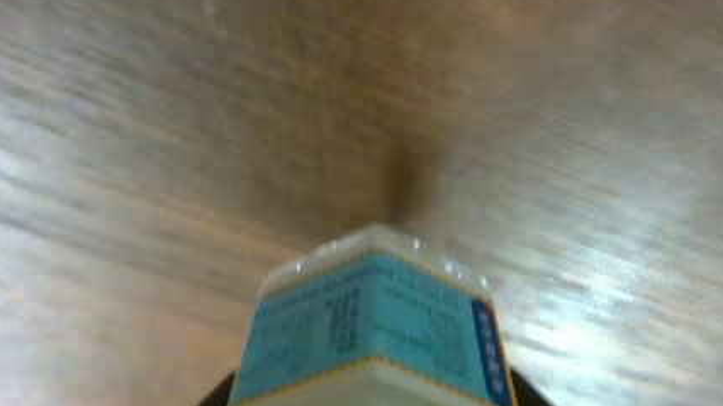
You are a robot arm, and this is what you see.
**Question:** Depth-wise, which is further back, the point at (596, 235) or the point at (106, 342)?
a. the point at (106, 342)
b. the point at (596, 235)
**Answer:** a

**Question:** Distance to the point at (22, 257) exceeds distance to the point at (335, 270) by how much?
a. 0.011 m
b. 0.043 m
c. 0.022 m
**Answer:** b

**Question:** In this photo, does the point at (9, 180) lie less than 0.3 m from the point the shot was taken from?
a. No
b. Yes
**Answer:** b

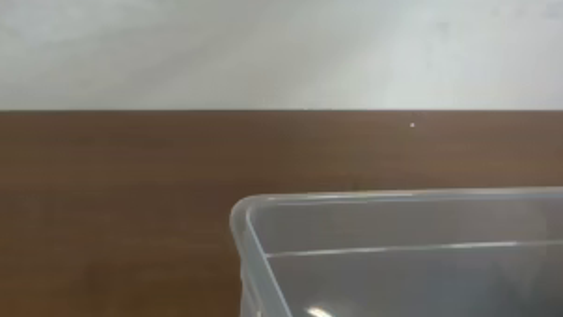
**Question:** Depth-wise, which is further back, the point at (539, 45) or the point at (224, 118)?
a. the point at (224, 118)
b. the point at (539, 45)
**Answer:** b

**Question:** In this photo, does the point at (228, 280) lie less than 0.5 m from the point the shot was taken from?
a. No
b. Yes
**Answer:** b

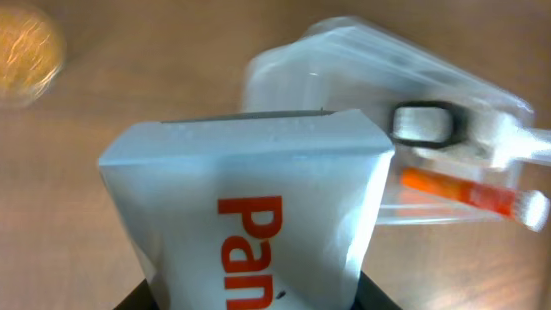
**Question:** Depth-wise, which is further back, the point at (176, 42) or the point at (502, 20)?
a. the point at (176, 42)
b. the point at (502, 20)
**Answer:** b

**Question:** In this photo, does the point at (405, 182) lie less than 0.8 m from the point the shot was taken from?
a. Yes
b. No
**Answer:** a

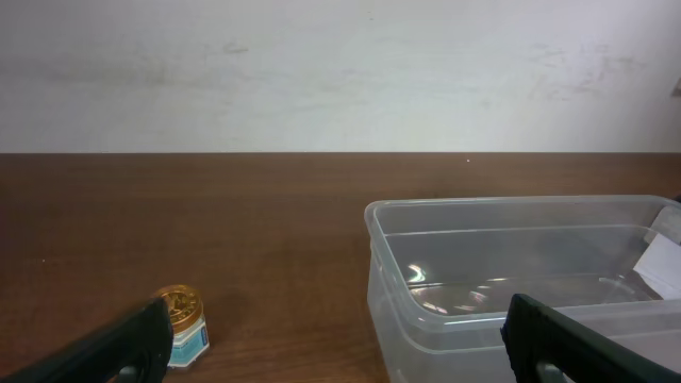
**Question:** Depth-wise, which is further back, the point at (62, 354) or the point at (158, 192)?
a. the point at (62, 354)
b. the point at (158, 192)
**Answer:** b

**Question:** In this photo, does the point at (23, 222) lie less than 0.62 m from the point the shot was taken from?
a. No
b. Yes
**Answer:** b

